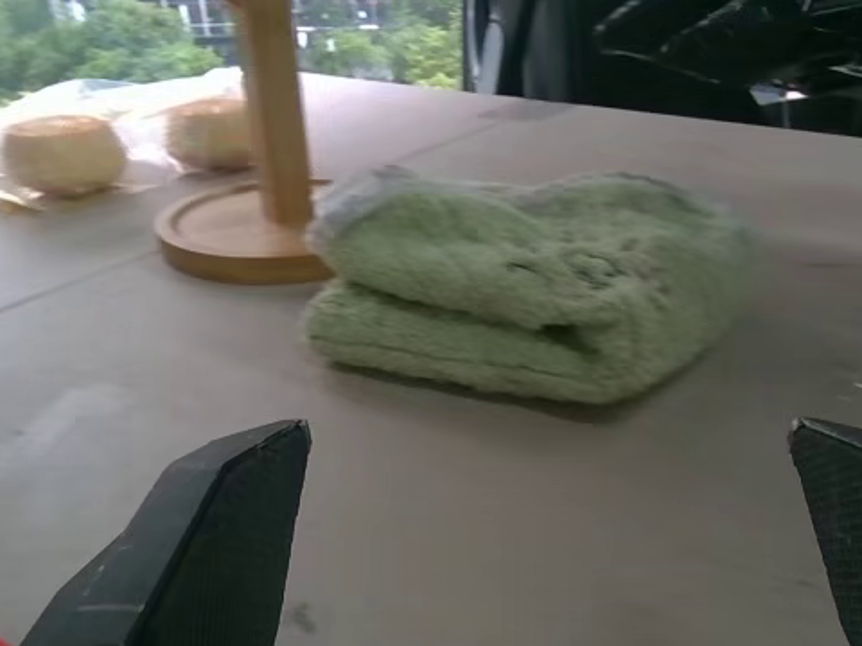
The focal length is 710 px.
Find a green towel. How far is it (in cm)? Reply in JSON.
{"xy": [579, 288], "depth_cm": 23.7}
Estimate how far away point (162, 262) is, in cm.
35.7
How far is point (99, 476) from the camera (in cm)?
21.3
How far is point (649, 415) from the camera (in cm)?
23.6
